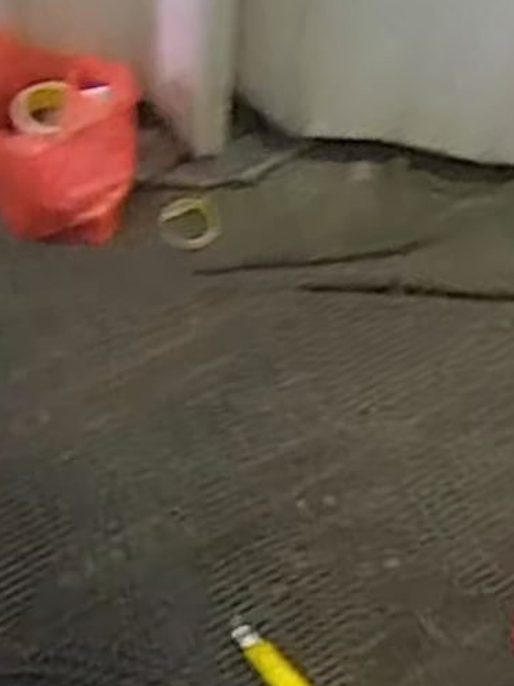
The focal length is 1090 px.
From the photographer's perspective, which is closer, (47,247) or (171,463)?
(171,463)

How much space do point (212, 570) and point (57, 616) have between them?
205 mm

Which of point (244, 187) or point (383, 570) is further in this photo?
point (244, 187)

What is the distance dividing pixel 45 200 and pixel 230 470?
0.470 meters

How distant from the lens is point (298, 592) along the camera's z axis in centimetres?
138.8

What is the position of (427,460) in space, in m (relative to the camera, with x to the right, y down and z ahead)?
(0.233, 0.162, 1.504)

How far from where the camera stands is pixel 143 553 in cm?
139.2

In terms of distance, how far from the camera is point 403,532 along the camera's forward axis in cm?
144.3

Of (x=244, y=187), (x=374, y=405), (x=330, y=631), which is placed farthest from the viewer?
(x=244, y=187)

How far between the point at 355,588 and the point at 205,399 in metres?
0.339

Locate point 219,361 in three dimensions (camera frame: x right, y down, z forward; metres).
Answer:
(-0.054, 0.026, 1.571)

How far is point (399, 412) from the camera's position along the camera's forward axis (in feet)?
5.056

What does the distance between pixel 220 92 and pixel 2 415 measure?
74.1cm

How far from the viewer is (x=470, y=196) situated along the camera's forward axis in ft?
5.650

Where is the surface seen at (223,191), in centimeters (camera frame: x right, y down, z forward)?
(-5.4, -23.9, 175.1)

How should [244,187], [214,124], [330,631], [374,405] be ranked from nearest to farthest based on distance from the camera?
[330,631] → [374,405] → [244,187] → [214,124]

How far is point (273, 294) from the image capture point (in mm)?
1640

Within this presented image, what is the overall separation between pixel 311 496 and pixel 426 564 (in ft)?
0.570

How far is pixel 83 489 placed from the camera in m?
1.435

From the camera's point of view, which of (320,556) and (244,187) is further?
(244,187)

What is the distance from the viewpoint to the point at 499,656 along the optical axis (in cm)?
134.3

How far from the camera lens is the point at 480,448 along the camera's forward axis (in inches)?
59.73

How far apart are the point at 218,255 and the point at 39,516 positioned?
19.82 inches
